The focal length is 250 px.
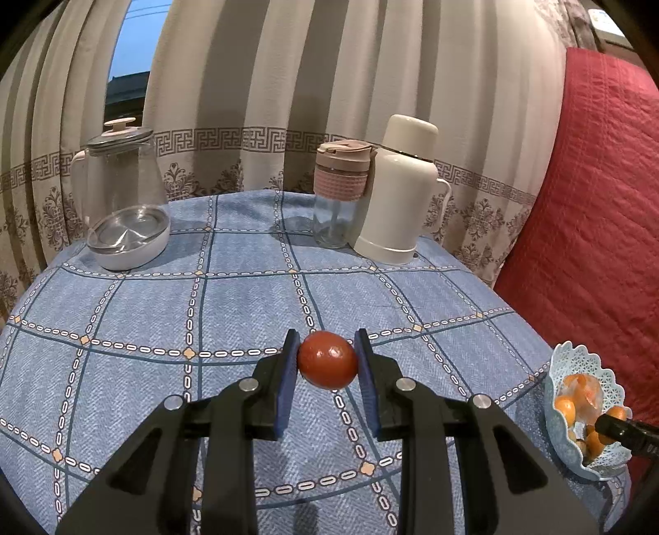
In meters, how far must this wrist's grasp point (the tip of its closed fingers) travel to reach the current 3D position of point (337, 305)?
0.172

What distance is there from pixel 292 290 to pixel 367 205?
19.6 centimetres

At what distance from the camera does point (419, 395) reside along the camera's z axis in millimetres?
72

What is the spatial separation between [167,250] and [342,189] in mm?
292

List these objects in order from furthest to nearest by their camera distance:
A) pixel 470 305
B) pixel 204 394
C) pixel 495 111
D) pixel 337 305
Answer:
1. pixel 495 111
2. pixel 470 305
3. pixel 337 305
4. pixel 204 394

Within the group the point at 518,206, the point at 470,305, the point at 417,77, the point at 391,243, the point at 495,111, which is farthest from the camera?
the point at 518,206

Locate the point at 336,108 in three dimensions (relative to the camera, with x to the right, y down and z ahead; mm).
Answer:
(22, -339, 447)

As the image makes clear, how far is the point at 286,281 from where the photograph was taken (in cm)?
32.4

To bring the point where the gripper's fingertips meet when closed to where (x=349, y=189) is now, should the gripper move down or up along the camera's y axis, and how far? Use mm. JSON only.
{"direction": "up", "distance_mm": 160}

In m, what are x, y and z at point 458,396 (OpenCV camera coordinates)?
(0.135, 0.127, 0.209)

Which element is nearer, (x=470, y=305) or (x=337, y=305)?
(x=337, y=305)

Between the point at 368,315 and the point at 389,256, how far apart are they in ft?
0.511

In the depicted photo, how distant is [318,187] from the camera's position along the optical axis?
382 millimetres

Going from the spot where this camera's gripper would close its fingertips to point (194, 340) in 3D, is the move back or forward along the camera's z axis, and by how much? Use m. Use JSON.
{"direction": "forward", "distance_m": 0.089}

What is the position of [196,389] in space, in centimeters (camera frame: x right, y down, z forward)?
(-11.0, 10.1, 17.8)

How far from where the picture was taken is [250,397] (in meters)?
0.074

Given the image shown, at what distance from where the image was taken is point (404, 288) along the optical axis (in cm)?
35.7

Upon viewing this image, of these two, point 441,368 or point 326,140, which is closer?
point 441,368

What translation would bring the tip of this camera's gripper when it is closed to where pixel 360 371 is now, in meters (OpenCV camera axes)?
(0.015, 0.009, -0.026)

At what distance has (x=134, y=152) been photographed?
23.2cm

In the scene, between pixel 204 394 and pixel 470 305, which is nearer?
pixel 204 394

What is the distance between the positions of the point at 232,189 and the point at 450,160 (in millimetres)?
560

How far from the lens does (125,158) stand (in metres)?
0.227

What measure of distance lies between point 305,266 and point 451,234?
637 millimetres

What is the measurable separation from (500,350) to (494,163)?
67.3 centimetres

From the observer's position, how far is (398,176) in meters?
0.356

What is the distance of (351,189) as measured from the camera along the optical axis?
1.217 ft
